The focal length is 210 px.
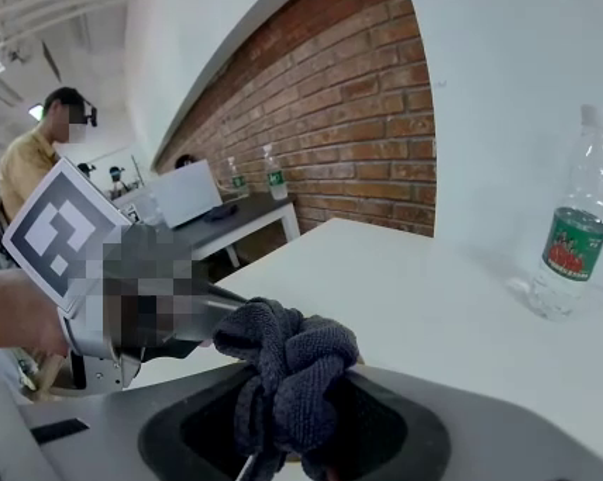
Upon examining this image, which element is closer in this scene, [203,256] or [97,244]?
[97,244]

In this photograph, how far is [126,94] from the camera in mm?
2678

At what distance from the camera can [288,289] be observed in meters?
0.328

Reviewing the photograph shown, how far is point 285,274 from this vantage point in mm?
365

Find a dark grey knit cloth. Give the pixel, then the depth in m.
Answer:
(292,366), 0.085 m

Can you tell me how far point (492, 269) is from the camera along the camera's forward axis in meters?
0.252

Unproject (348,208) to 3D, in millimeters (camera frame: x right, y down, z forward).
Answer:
(164, -111, 732)

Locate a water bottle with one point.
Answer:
(569, 234)

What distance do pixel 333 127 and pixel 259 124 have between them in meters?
0.412

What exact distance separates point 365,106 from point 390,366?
23.62 inches

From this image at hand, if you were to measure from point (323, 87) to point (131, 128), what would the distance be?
5015mm

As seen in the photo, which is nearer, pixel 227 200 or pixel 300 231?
pixel 300 231

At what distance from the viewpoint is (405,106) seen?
447 mm

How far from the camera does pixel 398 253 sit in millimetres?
344

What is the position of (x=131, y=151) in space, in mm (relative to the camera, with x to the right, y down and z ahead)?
(-3513, -1932, 3586)

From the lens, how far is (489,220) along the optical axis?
26.9cm

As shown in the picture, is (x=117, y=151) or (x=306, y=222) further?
(x=117, y=151)

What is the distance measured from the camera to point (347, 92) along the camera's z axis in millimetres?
534

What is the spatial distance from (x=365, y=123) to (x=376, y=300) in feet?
1.636
